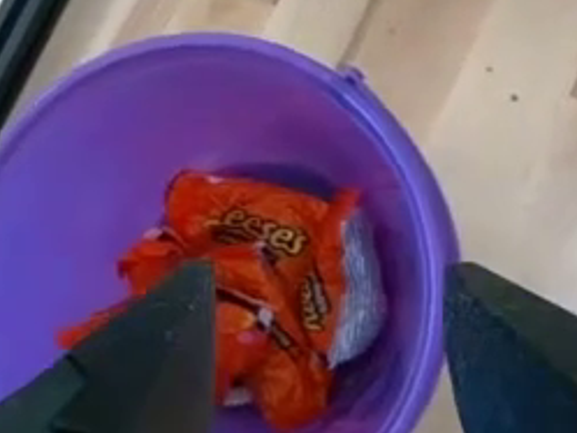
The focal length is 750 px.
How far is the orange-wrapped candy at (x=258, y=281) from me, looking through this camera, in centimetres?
29.3 centimetres
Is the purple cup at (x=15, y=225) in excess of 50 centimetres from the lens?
No
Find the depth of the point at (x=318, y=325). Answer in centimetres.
29.5 centimetres
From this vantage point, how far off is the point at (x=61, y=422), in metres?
0.062 metres
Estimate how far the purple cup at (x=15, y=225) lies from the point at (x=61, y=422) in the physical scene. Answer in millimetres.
194 millimetres
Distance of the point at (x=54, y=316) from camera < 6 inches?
No
